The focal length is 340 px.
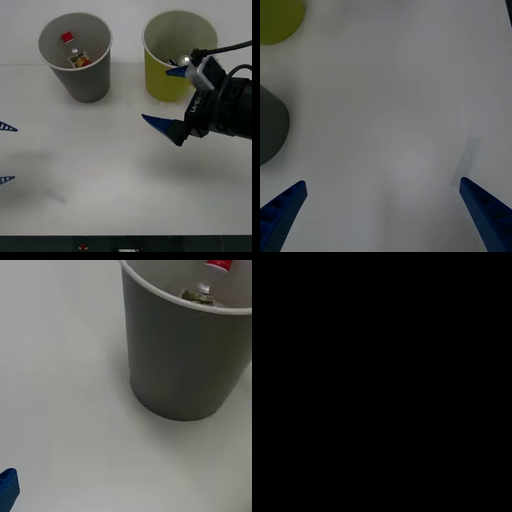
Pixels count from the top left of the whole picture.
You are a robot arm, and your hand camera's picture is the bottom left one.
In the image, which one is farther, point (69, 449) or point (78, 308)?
point (78, 308)

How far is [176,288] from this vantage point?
1.606 ft

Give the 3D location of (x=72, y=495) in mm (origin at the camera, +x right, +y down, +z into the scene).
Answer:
(-64, 134, 421)

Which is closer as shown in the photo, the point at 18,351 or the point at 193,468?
the point at 193,468

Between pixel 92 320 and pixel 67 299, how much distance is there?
0.239 feet

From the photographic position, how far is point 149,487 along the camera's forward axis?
430 mm

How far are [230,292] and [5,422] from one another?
36.3 cm

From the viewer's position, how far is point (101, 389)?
52.0 centimetres

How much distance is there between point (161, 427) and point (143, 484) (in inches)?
3.41

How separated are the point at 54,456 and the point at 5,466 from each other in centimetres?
6.2

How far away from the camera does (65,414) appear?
49.0cm

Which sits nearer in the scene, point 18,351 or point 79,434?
point 79,434

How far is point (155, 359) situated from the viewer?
1.282ft

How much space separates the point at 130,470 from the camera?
1.454ft

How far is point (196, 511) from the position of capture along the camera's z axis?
1.357ft

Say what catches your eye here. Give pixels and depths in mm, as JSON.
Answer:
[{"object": "gray bin", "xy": [199, 351], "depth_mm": 347}]

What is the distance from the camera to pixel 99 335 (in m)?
0.588

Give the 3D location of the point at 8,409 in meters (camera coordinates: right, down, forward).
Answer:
(-0.167, 0.033, 0.491)
